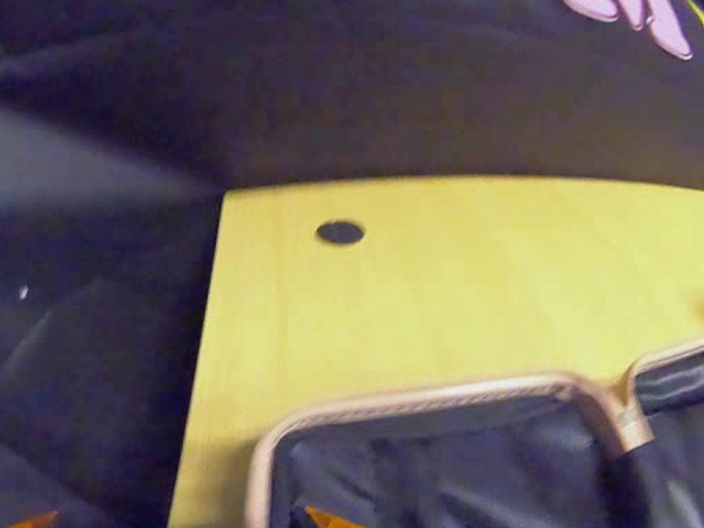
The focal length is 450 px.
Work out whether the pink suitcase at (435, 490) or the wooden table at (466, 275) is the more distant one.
The wooden table

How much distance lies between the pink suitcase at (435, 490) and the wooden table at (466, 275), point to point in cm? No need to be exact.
27 cm

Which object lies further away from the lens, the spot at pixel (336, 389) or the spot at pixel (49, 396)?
The spot at pixel (49, 396)

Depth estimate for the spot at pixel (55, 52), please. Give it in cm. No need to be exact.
32 cm

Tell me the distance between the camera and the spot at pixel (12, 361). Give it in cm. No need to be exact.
37 cm

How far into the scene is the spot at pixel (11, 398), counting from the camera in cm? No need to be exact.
35 cm

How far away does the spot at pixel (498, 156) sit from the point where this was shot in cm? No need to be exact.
57 cm

